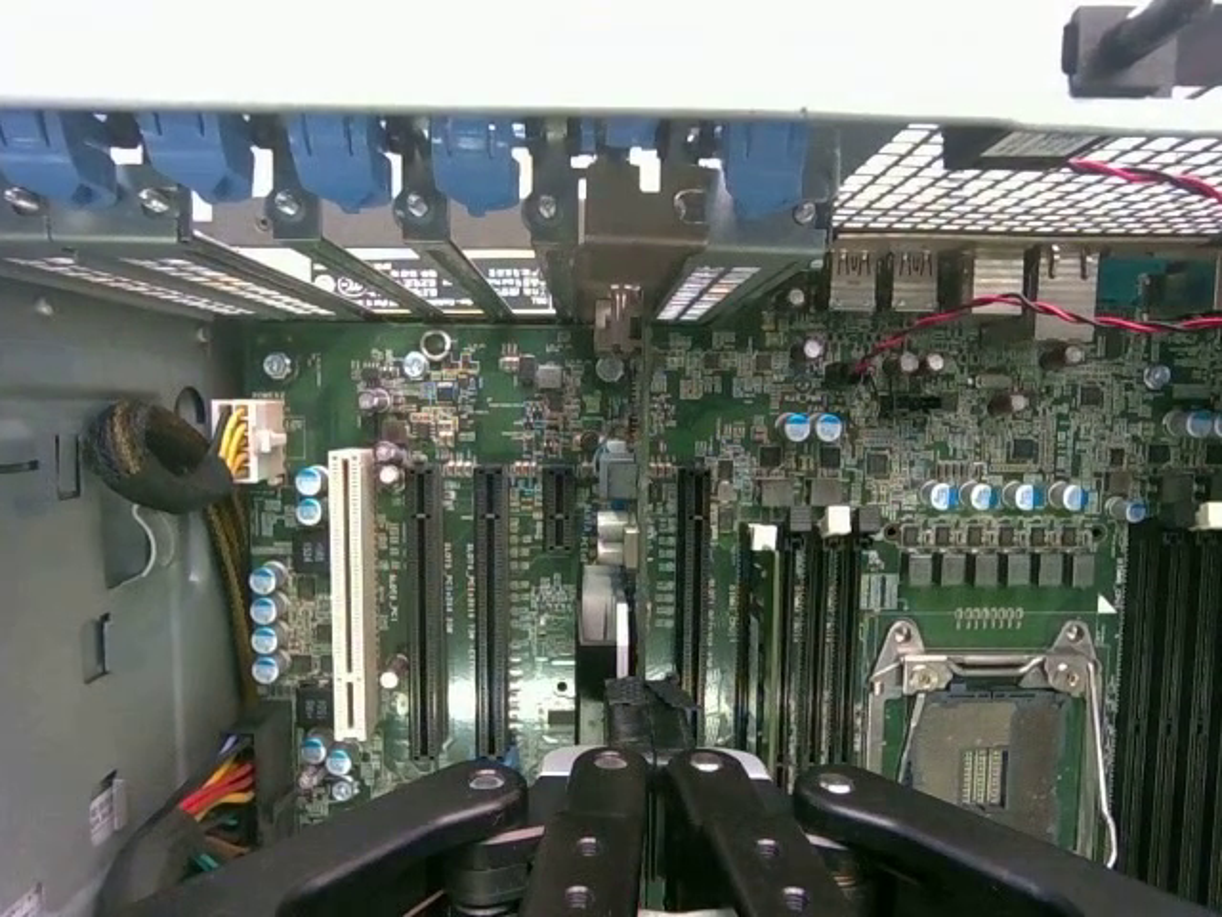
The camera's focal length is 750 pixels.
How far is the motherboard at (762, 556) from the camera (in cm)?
23.5
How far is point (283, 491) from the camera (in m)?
0.227
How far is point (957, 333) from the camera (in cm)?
22.9
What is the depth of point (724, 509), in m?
0.232
